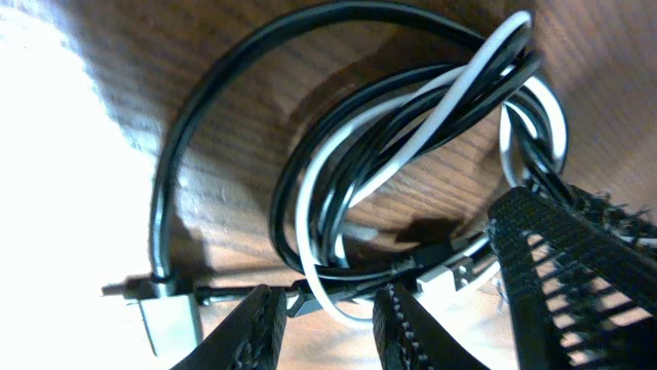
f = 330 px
1. Compared with the surface at (171,298), is the surface at (348,24) farther from the camera?
nope
2. Let me check the distance from the surface at (169,29) to the surface at (348,24).
~4 centimeters
3. How far would I have to move to get from the surface at (231,159) to the surface at (172,321) in a straight line?
Somewhere around 6 centimeters.
4. what depth is the surface at (337,282) at
12 centimeters, roughly.
5. Along the viewing direction, how far away is the surface at (498,202)?
Depth: 12 centimeters.
6. Tell me if the surface at (172,321) is beyond 6 centimeters from the camera.
yep
7. What's the length of the vector from the surface at (171,298) to the surface at (337,282)?
Estimated: 5 centimeters.
8. Which is nearer to the camera, would you say: the surface at (169,29) or the surface at (231,159)?
The surface at (169,29), I think.
